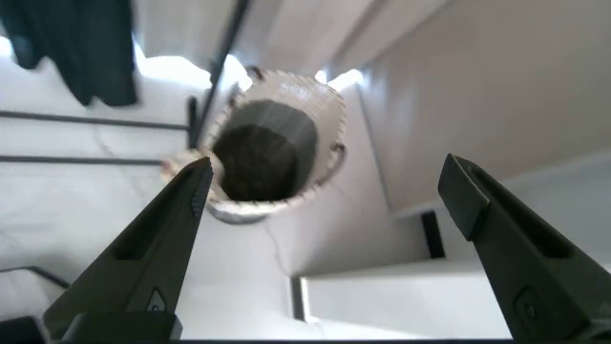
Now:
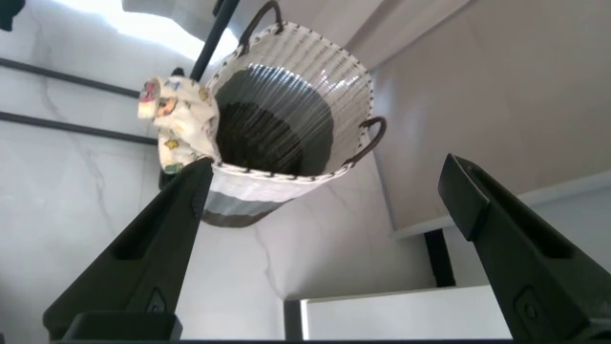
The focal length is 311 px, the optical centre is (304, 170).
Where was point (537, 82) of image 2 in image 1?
[507, 80]
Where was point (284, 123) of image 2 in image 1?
[281, 137]
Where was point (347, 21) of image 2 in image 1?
[331, 37]
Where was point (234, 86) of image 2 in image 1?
[234, 117]
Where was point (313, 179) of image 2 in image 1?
[288, 204]
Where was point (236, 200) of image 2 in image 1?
[238, 213]
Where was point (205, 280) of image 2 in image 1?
[227, 266]
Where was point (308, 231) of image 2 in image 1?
[310, 221]
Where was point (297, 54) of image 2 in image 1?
[280, 89]
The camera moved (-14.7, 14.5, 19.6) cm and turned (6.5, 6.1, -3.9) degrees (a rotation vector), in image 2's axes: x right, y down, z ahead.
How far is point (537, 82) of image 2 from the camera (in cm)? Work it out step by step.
In image 1: (507, 80)
Lens distortion: small
With the camera's turn undone = (507, 80) rotated by (-6.5, -6.1, 3.9) degrees = (463, 133)
Disparity in x = 463 - 537 = -74 px
Pixels from centre = 463 - 304 = 159 px
Depth = (focal length · move right - pixels from centre · move ahead) / disparity = (311 · (-14.7) - 159 · 19.6) / (-74) = (-4571.7 - 3116.4) / (-74) = -7688.1 / (-74) = 103.9 cm
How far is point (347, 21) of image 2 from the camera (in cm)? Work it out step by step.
In image 1: (331, 37)
Lens distortion: small
With the camera's turn undone = (331, 37) rotated by (-6.5, -6.1, 3.9) degrees = (305, 78)
Disparity in y = 78 - 21 = 57 px
Pixels from centre = 78 - 170 = -92 px
Depth = (focal length · move down - pixels from centre · move ahead) / disparity = (311 · 14.5 - (-92) · 19.6) / 57 = (4509.5 - (-1803.2)) / 57 = 6312.7 / 57 = 110.7 cm
